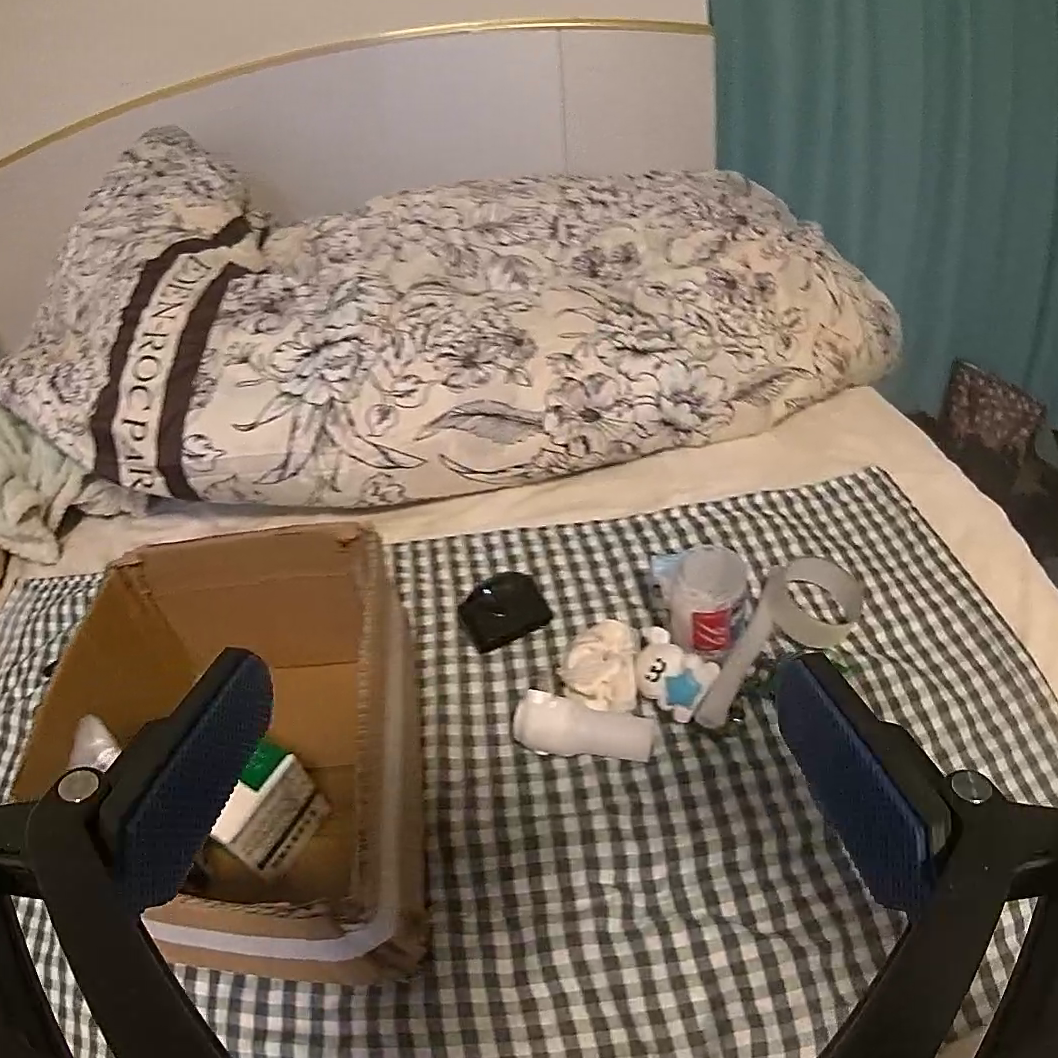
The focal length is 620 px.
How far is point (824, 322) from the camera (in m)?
0.745
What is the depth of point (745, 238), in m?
0.792
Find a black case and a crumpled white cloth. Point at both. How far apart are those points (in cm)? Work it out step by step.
Black case: at (504, 608), depth ≈ 51.1 cm
Crumpled white cloth: at (604, 663), depth ≈ 44.7 cm
Difference across the image ≈ 8.2 cm
Depth difference = 51.1 − 44.7 = 6.4 cm
Distance = √(difference across the image² + depth difference²) = √(8.2² + 6.4²) = 10.4 cm
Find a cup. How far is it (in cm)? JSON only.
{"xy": [709, 603], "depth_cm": 43.3}
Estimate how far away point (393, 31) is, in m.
1.000
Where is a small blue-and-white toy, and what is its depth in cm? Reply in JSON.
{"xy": [672, 678], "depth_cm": 42.5}
